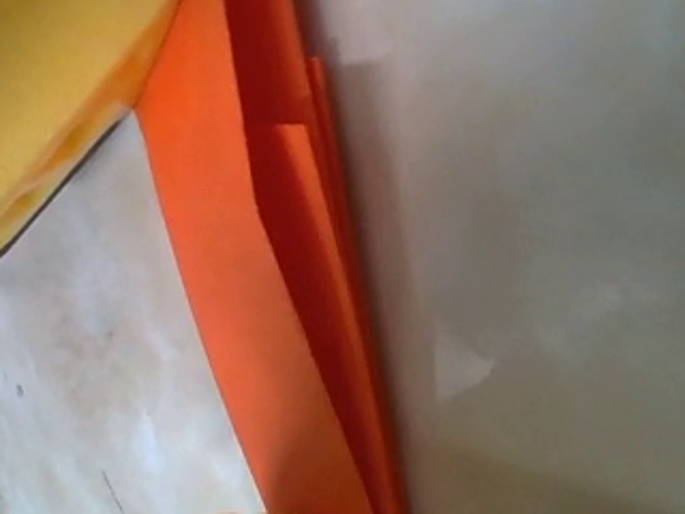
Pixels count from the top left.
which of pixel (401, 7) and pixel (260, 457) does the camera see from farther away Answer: pixel (260, 457)
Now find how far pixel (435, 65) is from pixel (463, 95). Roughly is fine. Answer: 4 millimeters
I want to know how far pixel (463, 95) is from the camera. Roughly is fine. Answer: 67 millimeters
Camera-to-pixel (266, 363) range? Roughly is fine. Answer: 91 millimeters
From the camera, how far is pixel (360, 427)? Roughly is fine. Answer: 83 millimeters
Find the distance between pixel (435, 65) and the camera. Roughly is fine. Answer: 68 millimeters
